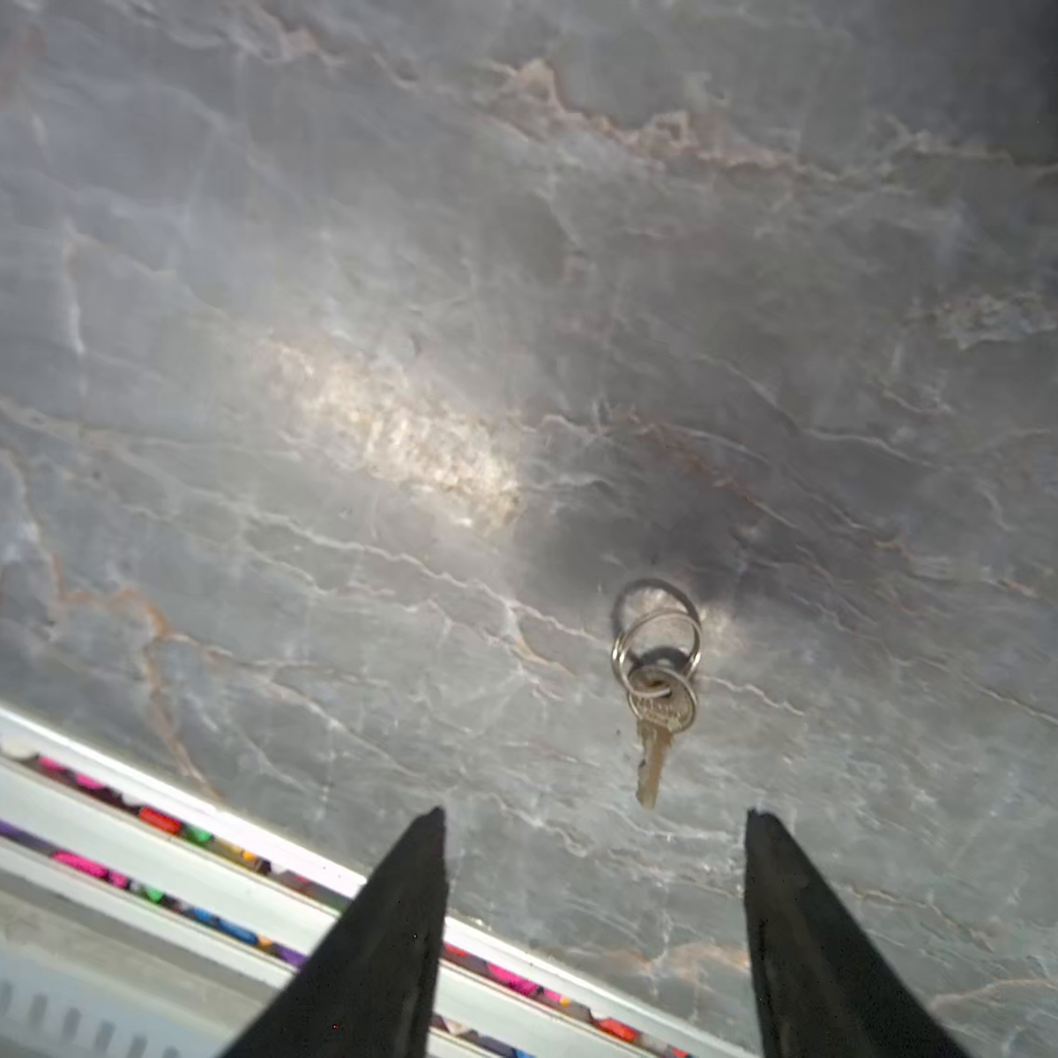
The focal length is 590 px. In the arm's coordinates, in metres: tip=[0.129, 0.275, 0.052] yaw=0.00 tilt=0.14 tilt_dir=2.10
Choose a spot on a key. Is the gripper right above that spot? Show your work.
Key: at (664, 699)
Going straight down, the gripper lands at: (600, 676)
Offset right in the image ≈ 0.015 m
Offset up in the image ≈ -0.005 m
Image right, in the arm's axes = (cos(yaw), sin(yaw)) = (cos(0.00), sin(0.00)) = (1.000, 0.000)
Image up, in the arm's axes = (-sin(yaw), cos(yaw)) = (0.000, 1.000)
Move = offset right × image right + offset up × image up = 0.015 × (1.000, 0.000) + (-0.005) × (0.000, 1.000) = (0.015, -0.005) m
Goal = tip + move = (0.129, 0.275) + (0.015, -0.005) = (0.144, 0.270) m
Distance to move = √(0.015² + (-0.005)²) = 0.016 m
Lined up (within 0.02 m)? 0.016 < 0.02, so yes
